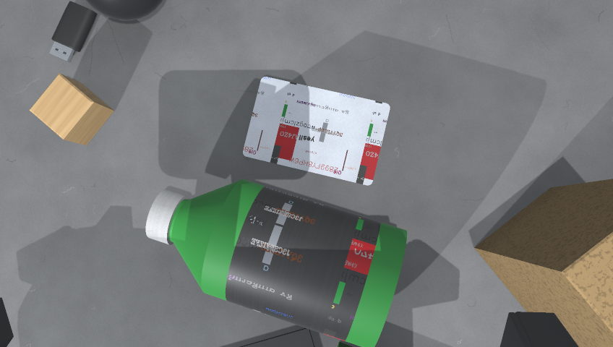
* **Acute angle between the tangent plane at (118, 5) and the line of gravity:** 25 degrees
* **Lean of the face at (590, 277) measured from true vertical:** 90 degrees
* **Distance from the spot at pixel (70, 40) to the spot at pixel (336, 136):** 188mm
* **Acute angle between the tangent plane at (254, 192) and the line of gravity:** 31 degrees
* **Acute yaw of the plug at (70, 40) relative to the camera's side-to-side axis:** 66 degrees
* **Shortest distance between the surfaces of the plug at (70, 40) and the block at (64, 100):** 16mm
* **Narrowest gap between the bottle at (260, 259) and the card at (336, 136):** 26mm
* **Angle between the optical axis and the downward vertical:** 7 degrees
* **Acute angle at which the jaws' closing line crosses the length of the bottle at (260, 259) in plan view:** 16 degrees
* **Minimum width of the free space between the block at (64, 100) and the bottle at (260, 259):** 72mm
